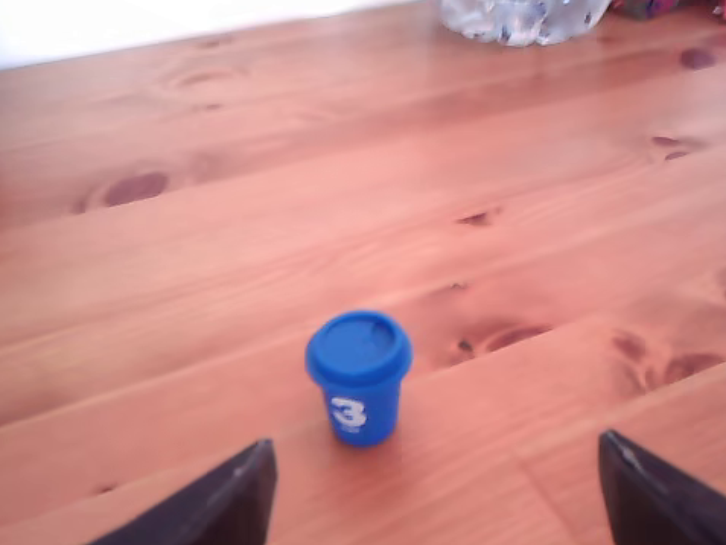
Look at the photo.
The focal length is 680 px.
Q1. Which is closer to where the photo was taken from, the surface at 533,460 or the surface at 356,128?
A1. The surface at 533,460

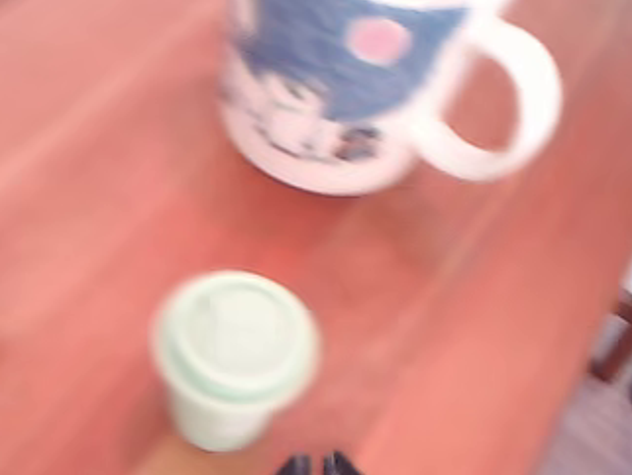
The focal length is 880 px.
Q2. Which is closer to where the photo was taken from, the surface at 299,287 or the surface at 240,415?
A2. The surface at 240,415

